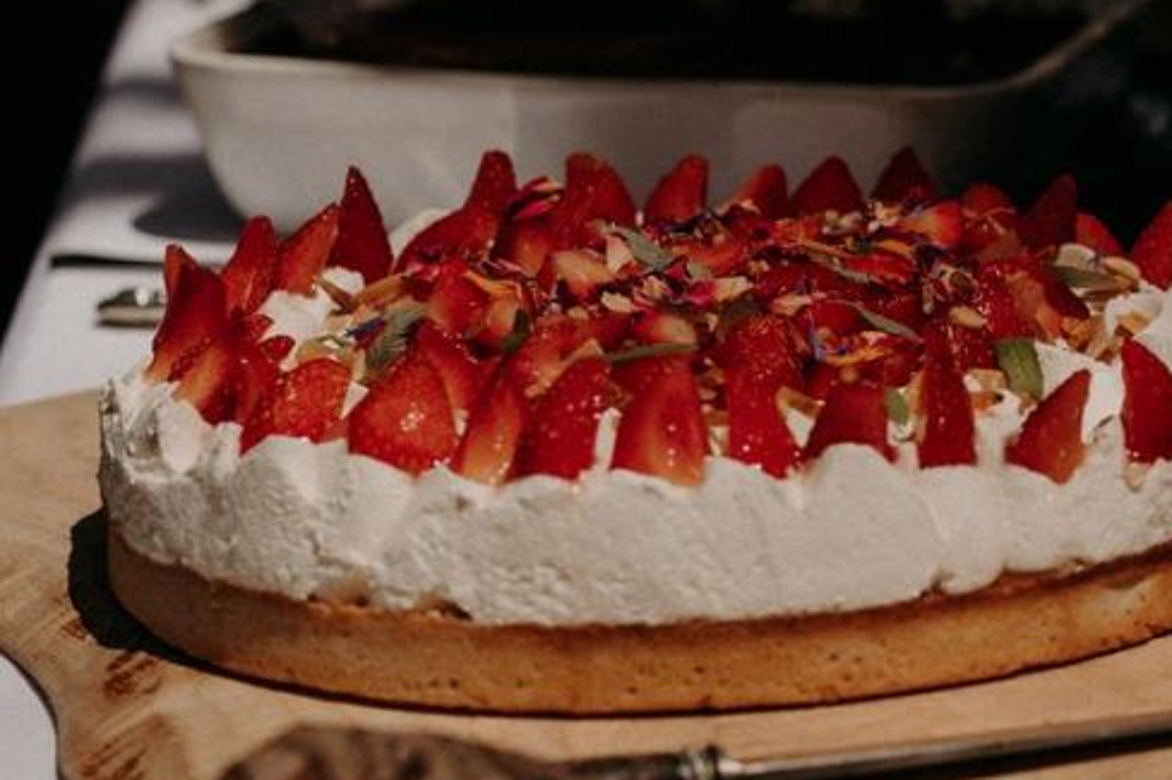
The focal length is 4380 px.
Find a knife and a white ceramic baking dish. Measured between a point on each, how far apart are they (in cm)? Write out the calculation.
Knife: at (865, 769), depth ≈ 93.9 cm
White ceramic baking dish: at (616, 114), depth ≈ 127.8 cm
Gap across the image ≈ 19.4 cm
Depth gap = 127.8 - 93.9 = 33.9 cm
Straight-line distance = sqrt(gap across the image^2 + depth gap^2) = sqrt(19.4^2 + 33.9^2) = 39.1 cm
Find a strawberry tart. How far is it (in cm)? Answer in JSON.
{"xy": [702, 438], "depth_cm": 101.3}
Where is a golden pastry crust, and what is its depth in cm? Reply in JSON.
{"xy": [709, 646], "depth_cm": 101.8}
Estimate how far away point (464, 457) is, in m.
1.016
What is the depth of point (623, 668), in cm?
102.0
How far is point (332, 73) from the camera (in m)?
1.286
